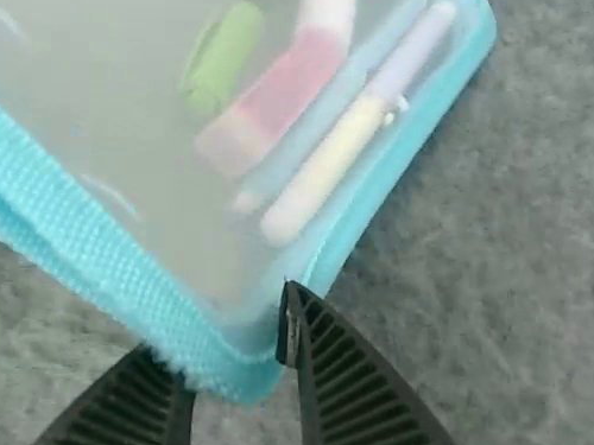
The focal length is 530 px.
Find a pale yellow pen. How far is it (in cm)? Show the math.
Location: (333, 159)
Edges: (346, 111), (374, 133)
Span in pixels = √((374 − 346)² + (133 − 111)²) = 36 px
Actual span ≈ 1.3 cm
Depth = focal length × actual span ÷ span in pixels = 530 × 1.3 ÷ 36 = 19.1 cm
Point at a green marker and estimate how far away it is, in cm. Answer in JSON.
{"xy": [222, 61], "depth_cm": 19.2}
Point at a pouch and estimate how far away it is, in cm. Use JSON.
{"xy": [76, 101], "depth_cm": 17.7}
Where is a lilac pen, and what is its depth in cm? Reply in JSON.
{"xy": [411, 49], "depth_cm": 20.4}
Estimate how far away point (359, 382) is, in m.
0.10
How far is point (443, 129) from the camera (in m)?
0.22
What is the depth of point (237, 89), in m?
0.19
